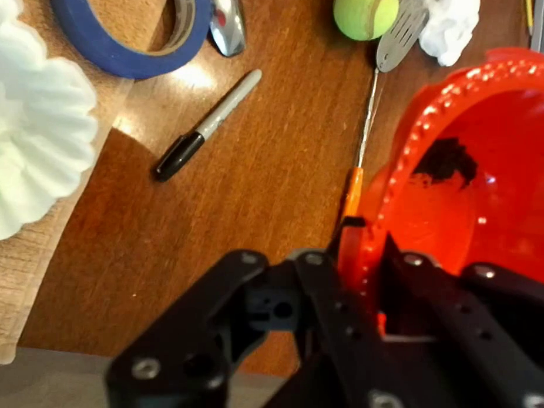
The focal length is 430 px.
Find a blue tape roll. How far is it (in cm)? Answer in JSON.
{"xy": [127, 63], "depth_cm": 29.7}
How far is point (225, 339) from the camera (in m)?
0.10
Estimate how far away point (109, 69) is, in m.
0.30
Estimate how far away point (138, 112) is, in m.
0.33
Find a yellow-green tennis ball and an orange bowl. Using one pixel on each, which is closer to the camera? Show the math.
Yellow-green tennis ball: at (367, 3), depth: about 41.5 cm
Orange bowl: at (492, 191), depth: about 19.8 cm
Comparison: 19.8 < 41.5
Closer: orange bowl
